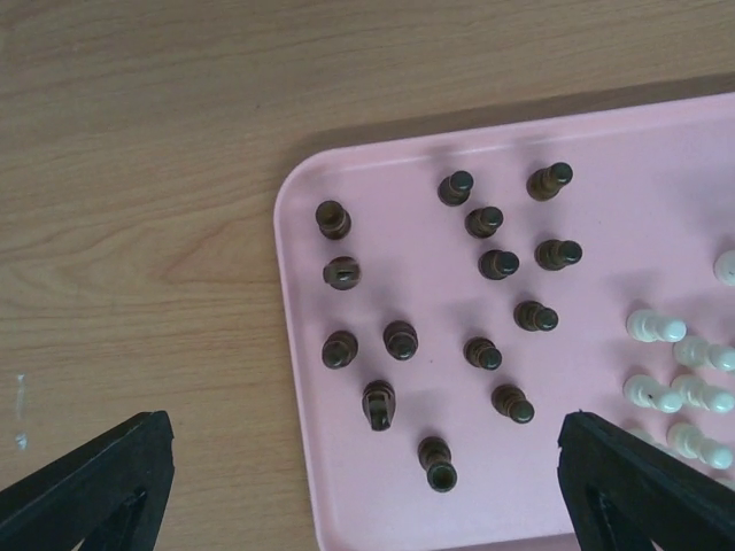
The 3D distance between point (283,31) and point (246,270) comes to 5.1 inches.
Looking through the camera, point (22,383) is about 9.4 inches away.
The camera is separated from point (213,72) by 9.4 inches.
